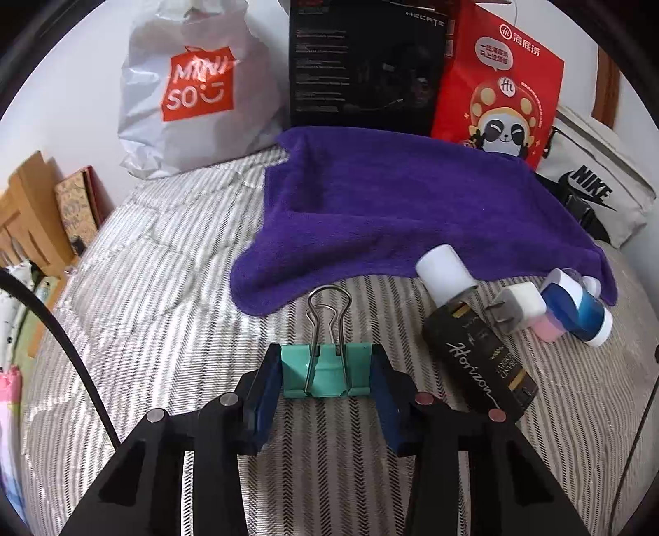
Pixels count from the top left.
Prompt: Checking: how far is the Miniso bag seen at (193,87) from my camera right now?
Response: 176 millimetres.

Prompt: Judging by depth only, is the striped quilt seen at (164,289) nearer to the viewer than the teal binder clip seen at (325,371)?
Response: No.

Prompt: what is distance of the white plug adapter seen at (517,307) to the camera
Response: 120 millimetres.

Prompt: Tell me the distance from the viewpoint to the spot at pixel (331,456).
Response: 94 millimetres.

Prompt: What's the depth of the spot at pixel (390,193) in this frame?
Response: 223 millimetres.

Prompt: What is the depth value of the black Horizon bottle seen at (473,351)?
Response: 113 millimetres.

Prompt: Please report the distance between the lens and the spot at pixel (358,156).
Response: 272 millimetres.

